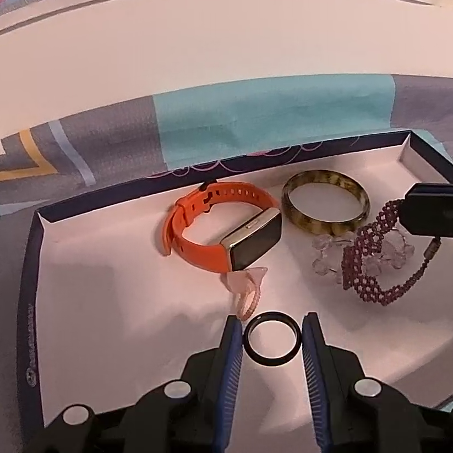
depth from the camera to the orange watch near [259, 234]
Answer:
18.6 cm
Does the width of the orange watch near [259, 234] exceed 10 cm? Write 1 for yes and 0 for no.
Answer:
0
